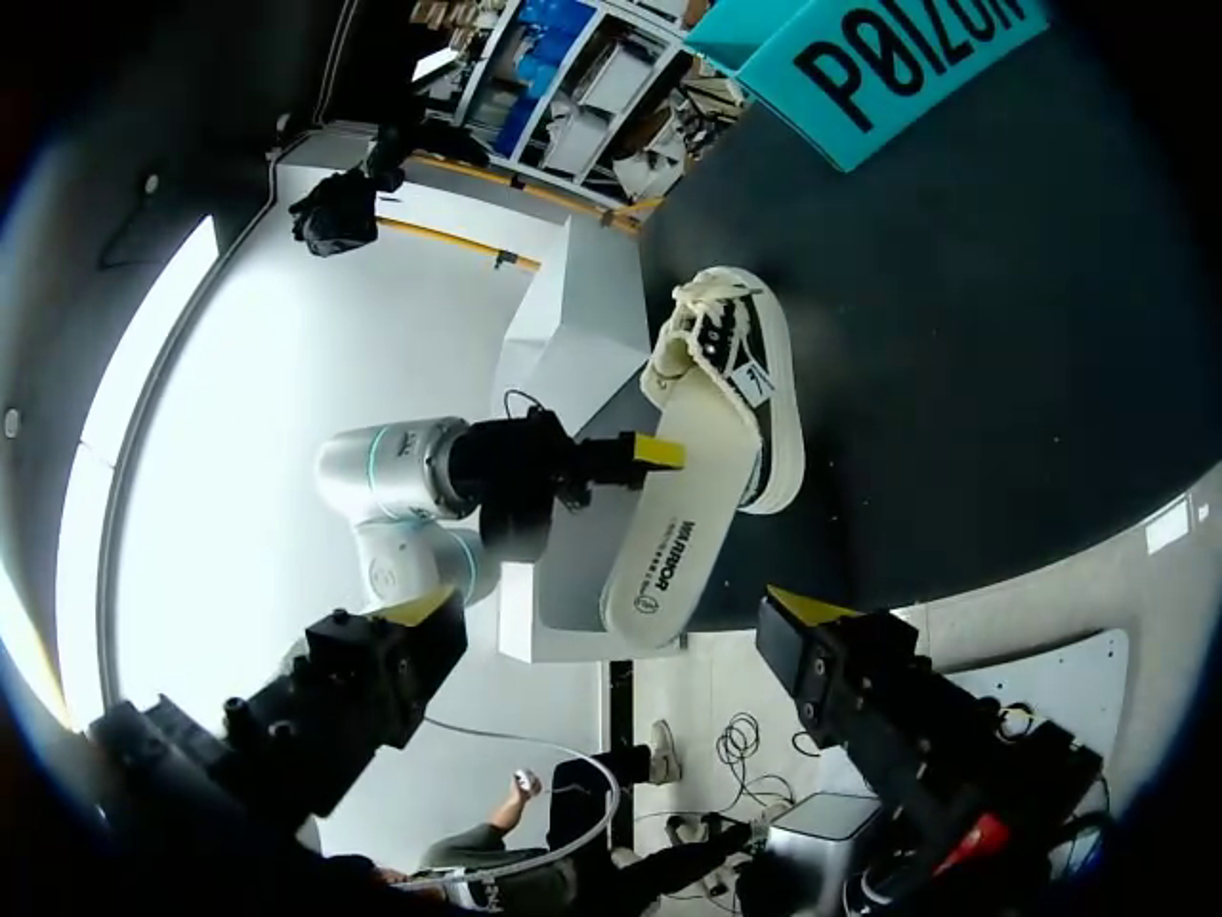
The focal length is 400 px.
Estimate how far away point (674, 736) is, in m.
1.29
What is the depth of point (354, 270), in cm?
151.6
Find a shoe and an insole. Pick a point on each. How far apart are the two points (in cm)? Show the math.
Shoe: at (663, 759), depth ≈ 120.9 cm
Insole: at (684, 511), depth ≈ 27.9 cm
Offset in the image plane ≈ 112.3 cm
Depth offset = 120.9 − 27.9 = 93.0 cm
Distance = √(offset in the image plane² + depth offset²) = √(112.3² + 93.0²) = 145.8 cm
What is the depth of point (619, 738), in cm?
149.3
